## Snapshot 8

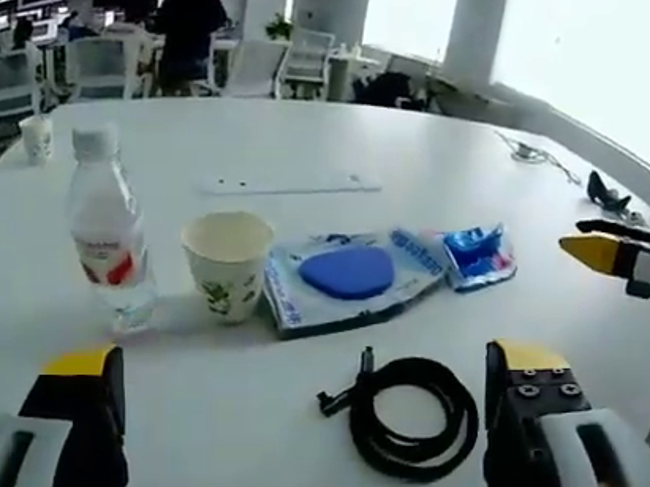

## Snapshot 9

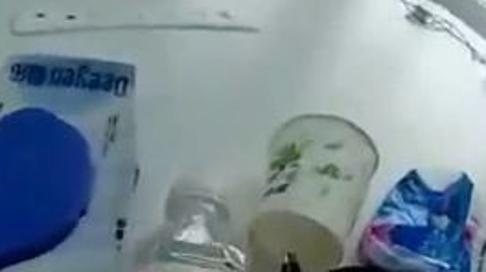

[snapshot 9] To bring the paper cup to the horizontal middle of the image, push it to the left.
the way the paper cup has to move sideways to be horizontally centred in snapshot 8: right.
